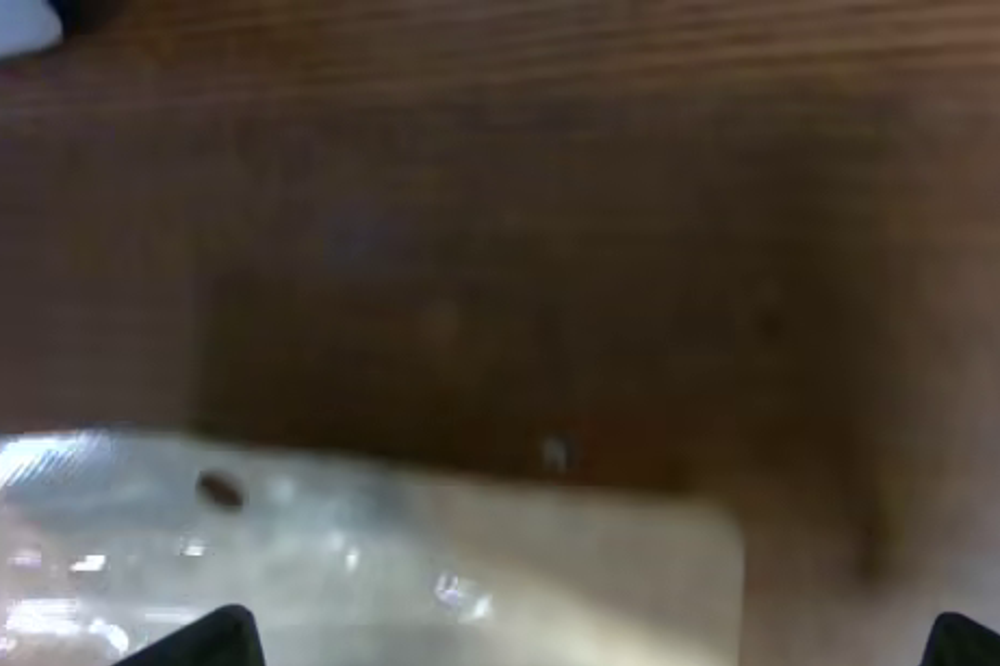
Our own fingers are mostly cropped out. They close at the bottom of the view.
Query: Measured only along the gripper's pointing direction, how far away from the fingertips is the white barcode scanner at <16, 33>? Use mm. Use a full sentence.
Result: Depth-wise, along the approach, the white barcode scanner at <16, 33> lies in front of the fingers by 77 millimeters.
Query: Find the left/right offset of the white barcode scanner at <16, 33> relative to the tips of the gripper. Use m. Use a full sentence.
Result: Measured sideways from the fingers, the position of the white barcode scanner at <16, 33> is 0.110 meters left.
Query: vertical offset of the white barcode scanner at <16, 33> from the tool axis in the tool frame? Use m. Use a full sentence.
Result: The TCP, moving up or down in the gripper's own frame to center on the white barcode scanner at <16, 33>, needs to go 0.077 meters up.
